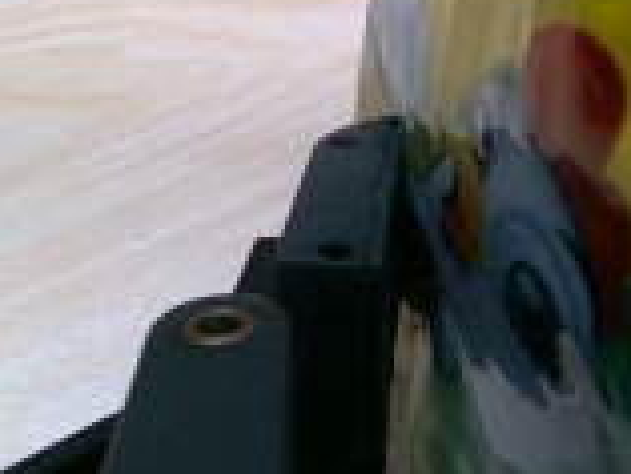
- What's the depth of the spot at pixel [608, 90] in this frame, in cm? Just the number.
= 5.7
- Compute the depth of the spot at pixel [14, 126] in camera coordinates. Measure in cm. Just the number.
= 17.9
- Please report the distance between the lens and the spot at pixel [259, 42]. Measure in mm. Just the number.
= 201
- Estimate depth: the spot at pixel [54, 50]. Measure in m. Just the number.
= 0.193
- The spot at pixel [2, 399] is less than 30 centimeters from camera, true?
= yes
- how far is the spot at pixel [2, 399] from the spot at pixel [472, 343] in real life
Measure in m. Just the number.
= 0.087
